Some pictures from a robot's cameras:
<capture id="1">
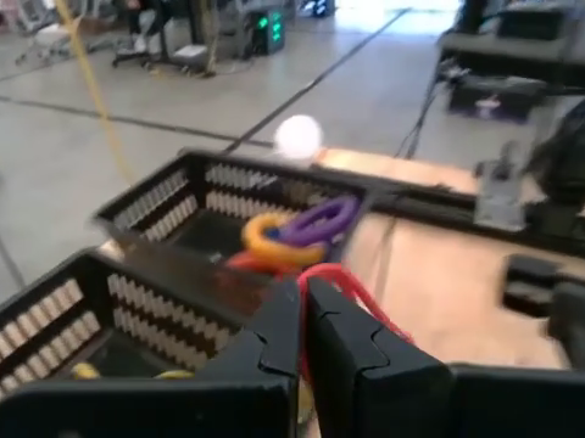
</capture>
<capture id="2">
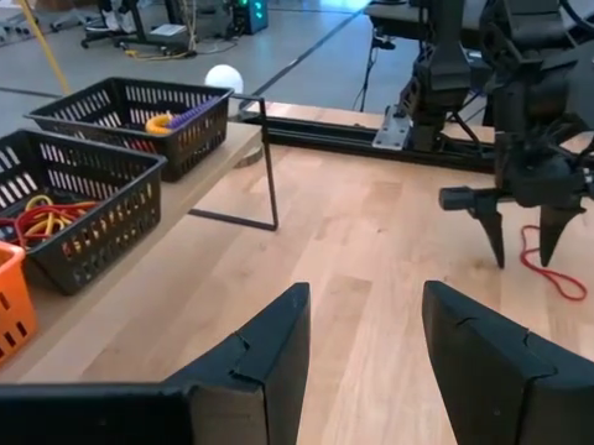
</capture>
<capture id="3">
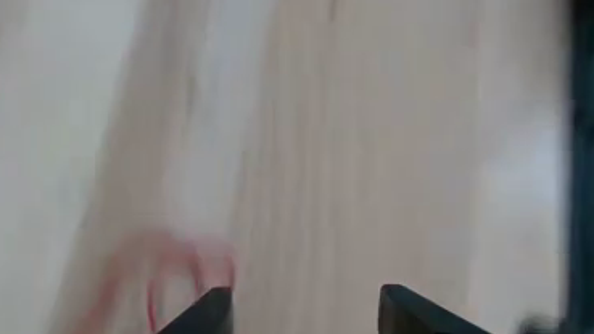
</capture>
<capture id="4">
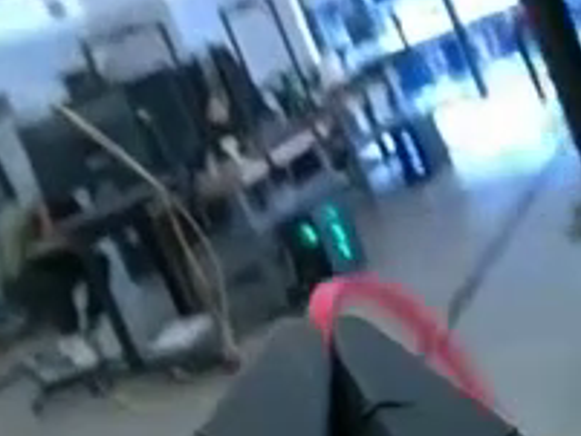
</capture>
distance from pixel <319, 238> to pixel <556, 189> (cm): 132
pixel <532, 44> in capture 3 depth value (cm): 28
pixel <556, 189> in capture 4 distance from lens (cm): 522
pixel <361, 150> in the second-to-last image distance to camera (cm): 23
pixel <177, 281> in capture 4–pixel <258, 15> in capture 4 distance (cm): 187
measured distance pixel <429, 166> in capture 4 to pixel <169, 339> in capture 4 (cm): 210
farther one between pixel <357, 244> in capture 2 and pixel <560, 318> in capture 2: pixel <357, 244> in capture 2
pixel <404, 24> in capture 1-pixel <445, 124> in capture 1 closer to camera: pixel <445, 124> in capture 1
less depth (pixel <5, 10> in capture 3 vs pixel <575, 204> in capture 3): pixel <5, 10> in capture 3
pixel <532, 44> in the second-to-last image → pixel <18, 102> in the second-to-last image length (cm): 24
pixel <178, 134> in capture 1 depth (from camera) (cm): 289
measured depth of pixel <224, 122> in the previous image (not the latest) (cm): 21
